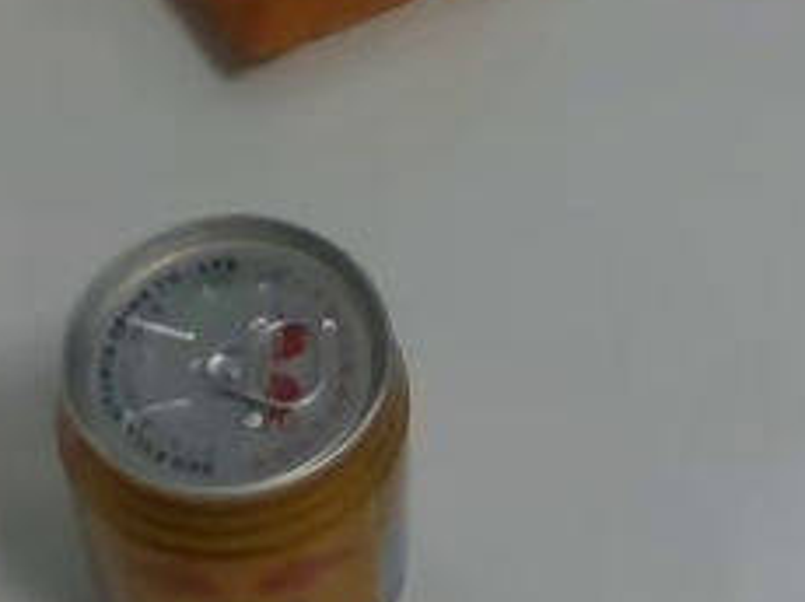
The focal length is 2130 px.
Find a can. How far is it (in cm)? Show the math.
Position in the image: (236, 456)
Edges: (61, 458), (404, 458)
Size in pixels = 404 - 61 = 343 px
Physical size ≈ 6.1 cm
Depth = focal length × physical size / size in pixels = 2130 × 6.1 / 343 = 37.9 cm
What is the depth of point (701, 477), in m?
0.47
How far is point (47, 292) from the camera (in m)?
0.49
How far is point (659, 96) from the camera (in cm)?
54.3
